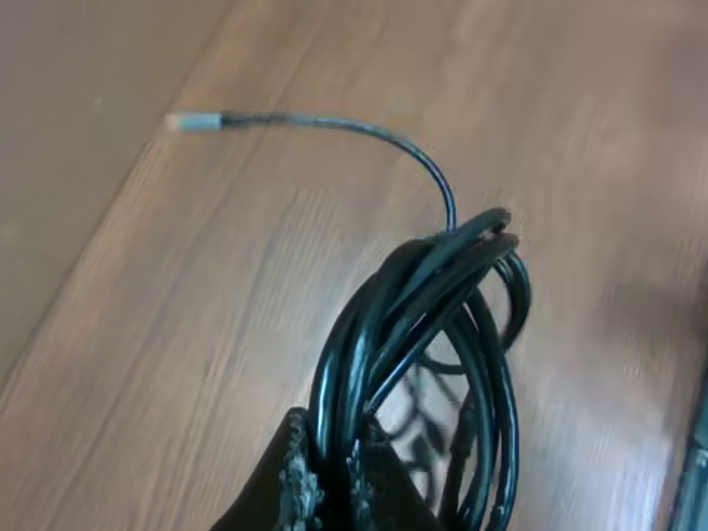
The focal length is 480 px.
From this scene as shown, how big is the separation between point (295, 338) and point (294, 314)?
29 mm

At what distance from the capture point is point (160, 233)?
0.65 meters

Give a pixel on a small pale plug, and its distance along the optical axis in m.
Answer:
(188, 121), 0.702 m

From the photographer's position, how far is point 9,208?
1.810 ft

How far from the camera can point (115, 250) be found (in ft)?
2.13

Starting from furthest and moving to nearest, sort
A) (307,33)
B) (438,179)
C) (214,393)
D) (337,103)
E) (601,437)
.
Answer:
(307,33), (337,103), (438,179), (214,393), (601,437)

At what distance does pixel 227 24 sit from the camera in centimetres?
75.7

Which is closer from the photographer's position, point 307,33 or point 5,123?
point 5,123

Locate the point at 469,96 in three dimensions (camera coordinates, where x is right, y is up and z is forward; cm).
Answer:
(15.0, 22.0, 62.6)

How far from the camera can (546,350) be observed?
19.84 inches

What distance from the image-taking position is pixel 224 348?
0.57 meters

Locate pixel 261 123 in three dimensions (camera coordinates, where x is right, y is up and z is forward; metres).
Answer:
(-0.131, 0.202, 0.676)

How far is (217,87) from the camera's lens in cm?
71.5

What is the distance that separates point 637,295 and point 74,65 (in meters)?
0.69

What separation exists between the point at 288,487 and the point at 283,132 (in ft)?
2.11

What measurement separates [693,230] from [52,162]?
2.450 feet

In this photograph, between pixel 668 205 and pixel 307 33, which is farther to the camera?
pixel 307 33

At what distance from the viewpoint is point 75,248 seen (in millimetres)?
651
